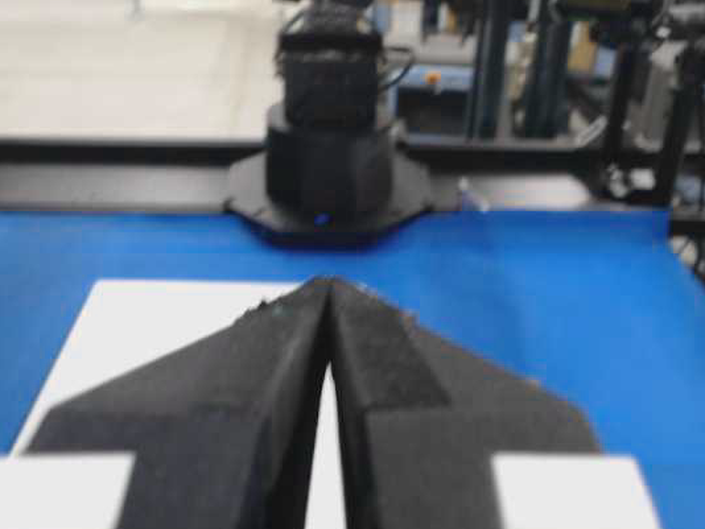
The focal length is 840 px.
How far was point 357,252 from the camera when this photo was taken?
0.74 m

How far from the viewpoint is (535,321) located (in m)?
0.14

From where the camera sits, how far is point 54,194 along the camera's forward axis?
0.82m

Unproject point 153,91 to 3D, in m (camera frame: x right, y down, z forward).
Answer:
(-0.666, -0.581, 2.800)

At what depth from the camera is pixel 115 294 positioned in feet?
2.15

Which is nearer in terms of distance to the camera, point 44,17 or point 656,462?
point 656,462

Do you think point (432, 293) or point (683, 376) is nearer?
point (683, 376)

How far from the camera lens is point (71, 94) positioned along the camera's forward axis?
2763 millimetres

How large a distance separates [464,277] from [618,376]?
1.979 ft

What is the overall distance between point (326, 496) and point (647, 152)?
0.58 metres

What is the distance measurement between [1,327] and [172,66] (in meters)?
2.59

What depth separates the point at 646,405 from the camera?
10.0 cm

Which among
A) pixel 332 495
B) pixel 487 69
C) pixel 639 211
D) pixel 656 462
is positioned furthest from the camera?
pixel 487 69

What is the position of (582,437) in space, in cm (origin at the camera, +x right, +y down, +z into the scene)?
(1.7, 1.3, 6.2)

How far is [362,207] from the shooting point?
763 millimetres

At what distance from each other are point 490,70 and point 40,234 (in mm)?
1287

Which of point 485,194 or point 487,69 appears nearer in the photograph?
point 485,194

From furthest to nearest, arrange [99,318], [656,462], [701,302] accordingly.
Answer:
[701,302] > [99,318] > [656,462]

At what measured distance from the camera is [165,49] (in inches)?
127.90

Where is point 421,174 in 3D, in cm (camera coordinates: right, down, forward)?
(6.9, -9.0, 84.6)

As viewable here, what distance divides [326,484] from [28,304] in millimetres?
308

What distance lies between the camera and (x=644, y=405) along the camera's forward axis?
0.10 meters

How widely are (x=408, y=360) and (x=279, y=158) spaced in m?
0.68
